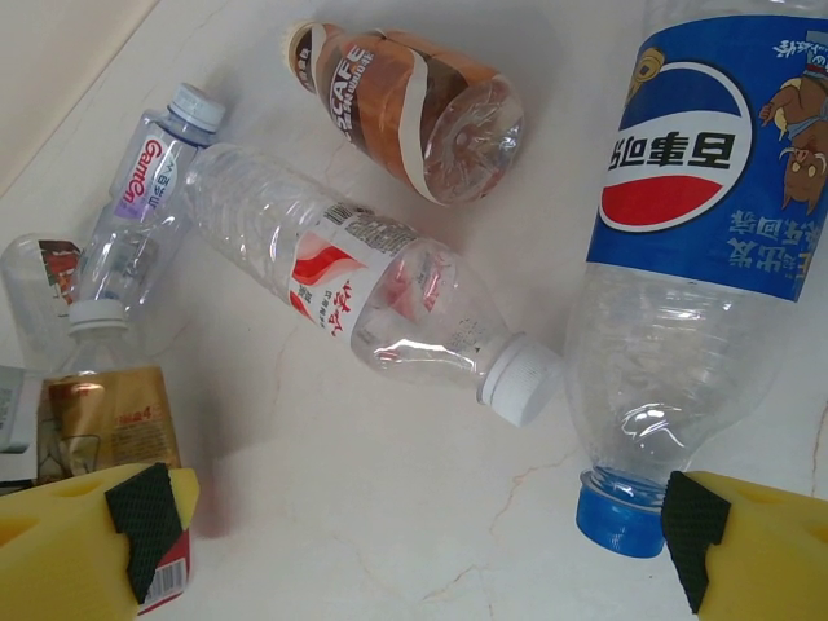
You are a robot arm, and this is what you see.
Input: Which side of the frame must the blue-capped Pepsi bottle seen at (x=686, y=233) be shifted toward so it is in line with the gripper?
Output: Left.
Input: Hey, in this wrist-cam shot, is the blue-capped Pepsi bottle seen at (x=686, y=233) down or up from the brown coffee bottle seen at (x=408, y=97)?
Output: Down.
Input: which way from the jaws is the red label in the image, right or left?
Output: Left.
Input: For the gripper to line itself up with the small Ganten bottle seen at (x=144, y=194), does it need to move left or right?
Output: Left.
Input: Compared with the small Ganten bottle seen at (x=144, y=194), is the brown coffee bottle seen at (x=408, y=97) on the right or the left in the picture?
Output: Right.
Input: To drag the red label across to the brown coffee bottle seen at (x=408, y=97), does it go up or down in the image?
Output: Up.
